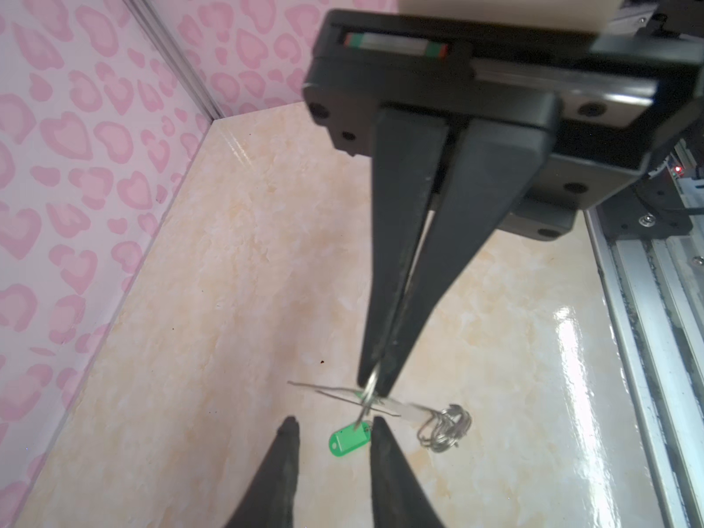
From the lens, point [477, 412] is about 12.1 in away.
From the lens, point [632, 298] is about 12.7 in away.
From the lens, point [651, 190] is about 14.1 in away.
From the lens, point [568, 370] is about 12.0 in away.
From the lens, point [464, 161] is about 3.1 in away.
